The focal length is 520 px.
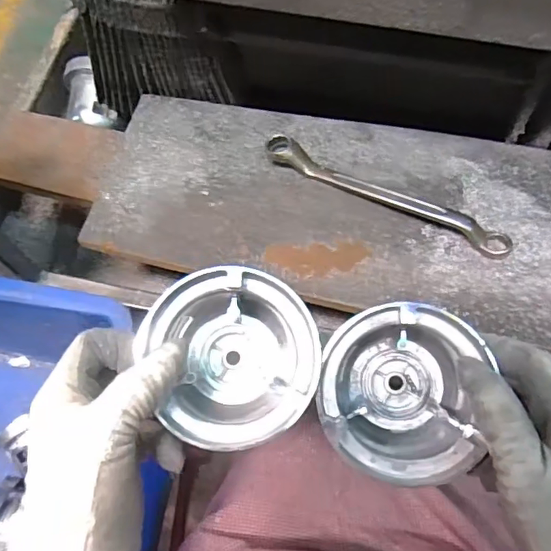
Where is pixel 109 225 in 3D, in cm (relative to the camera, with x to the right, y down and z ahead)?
(-13.9, -4.2, 43.3)

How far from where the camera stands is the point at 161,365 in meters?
0.256

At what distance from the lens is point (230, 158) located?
0.456 metres

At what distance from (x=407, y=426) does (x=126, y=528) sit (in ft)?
0.604

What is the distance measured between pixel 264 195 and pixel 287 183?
2.3 centimetres

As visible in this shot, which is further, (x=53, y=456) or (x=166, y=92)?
(x=166, y=92)

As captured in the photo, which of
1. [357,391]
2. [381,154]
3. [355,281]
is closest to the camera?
[357,391]

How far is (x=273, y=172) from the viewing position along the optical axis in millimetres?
454

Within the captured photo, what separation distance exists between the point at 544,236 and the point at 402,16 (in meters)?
0.210

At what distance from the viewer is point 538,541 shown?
0.756ft

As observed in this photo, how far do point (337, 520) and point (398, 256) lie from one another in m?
0.249

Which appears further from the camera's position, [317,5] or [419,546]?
[419,546]

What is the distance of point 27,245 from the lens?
22.39 inches

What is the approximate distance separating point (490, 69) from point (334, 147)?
136mm

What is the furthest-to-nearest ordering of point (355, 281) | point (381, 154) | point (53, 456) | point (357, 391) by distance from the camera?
point (381, 154), point (355, 281), point (357, 391), point (53, 456)

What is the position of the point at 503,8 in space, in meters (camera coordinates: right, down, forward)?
(0.144, -0.168, 0.325)

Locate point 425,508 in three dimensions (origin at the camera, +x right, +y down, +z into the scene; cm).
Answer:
(14.9, 23.1, 51.2)

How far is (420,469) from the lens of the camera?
0.902 ft

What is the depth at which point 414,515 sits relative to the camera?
19.86 inches

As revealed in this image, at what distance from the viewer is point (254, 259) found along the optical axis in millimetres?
415

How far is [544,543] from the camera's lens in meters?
0.229

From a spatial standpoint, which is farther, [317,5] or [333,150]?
[333,150]

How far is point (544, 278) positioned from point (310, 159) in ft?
0.699
